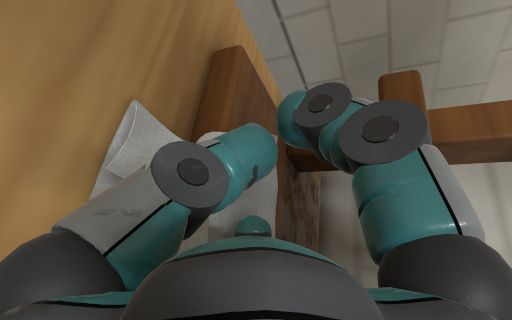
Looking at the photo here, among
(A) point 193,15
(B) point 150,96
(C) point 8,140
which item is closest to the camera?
(C) point 8,140

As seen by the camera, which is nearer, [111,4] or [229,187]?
[229,187]

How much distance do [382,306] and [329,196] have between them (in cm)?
59.3

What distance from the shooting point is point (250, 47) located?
0.333 meters

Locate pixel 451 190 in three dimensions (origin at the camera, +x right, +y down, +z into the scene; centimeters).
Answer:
(4.1, 0.6, 6.1)

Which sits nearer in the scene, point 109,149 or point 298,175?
point 109,149

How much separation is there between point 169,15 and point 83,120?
107mm

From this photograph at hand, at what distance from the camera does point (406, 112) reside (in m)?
0.078

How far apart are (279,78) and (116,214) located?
52.8 cm

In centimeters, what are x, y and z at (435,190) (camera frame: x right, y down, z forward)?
(3.8, 0.6, 6.2)

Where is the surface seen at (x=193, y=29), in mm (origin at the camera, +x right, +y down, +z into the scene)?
(-49, -103, 231)

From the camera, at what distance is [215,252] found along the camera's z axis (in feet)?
0.114

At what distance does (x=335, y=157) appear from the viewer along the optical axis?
0.297ft

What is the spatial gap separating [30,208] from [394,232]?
0.132 metres

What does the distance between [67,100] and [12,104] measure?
0.074 feet

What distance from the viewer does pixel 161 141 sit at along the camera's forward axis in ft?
0.603

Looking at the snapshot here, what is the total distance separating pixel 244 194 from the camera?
203mm

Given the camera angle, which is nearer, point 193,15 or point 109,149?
point 109,149

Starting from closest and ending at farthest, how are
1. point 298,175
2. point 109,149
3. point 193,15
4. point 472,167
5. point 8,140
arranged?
point 8,140, point 109,149, point 193,15, point 298,175, point 472,167

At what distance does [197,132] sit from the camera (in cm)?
21.2

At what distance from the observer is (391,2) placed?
0.399 m

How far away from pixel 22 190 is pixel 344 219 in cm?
55.6

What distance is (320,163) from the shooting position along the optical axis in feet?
1.087
